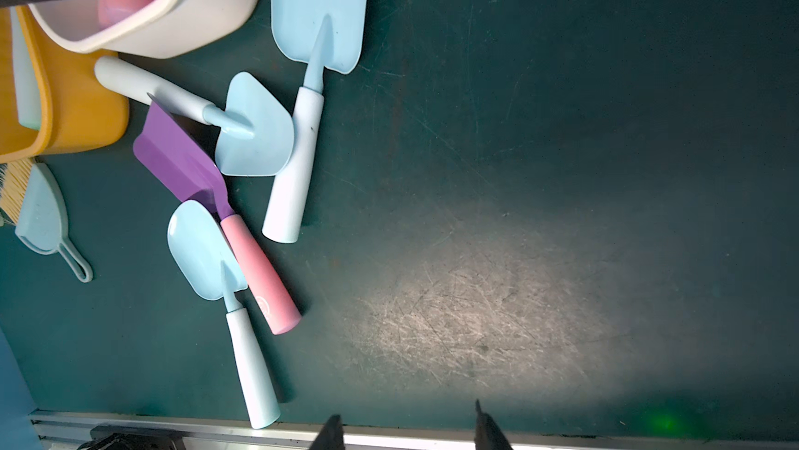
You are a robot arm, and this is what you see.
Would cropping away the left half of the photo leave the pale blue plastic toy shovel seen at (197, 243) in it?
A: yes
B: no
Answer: B: no
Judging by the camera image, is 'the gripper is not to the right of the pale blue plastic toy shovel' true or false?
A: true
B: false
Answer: B: false
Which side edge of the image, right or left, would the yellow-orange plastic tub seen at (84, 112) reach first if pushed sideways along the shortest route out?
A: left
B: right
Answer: A: left
